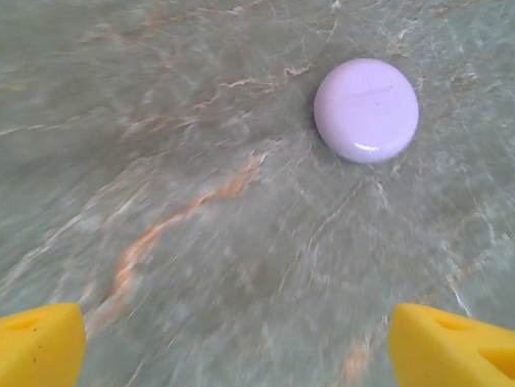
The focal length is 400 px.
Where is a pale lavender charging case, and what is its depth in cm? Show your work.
Location: (365, 101)
Opposite edges: (314, 110), (418, 110)
Apparent size = 418 - 314 = 104 px
True size: about 4.8 cm
Distance from the camera = focal length * true size / apparent size = 400 * 4.8 / 104 = 18.5 cm
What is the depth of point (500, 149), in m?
0.211
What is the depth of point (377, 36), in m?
0.210
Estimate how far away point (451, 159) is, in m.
0.206
